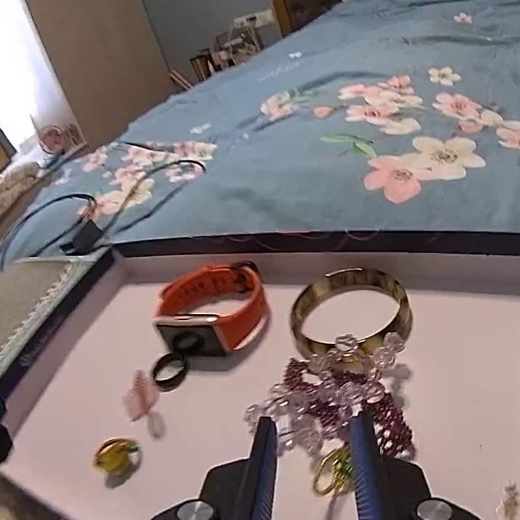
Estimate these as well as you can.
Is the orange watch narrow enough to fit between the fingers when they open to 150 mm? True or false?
true
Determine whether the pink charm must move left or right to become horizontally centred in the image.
right
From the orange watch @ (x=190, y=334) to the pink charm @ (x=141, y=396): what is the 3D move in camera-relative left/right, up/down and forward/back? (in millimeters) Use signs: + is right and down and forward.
-26, +33, -7
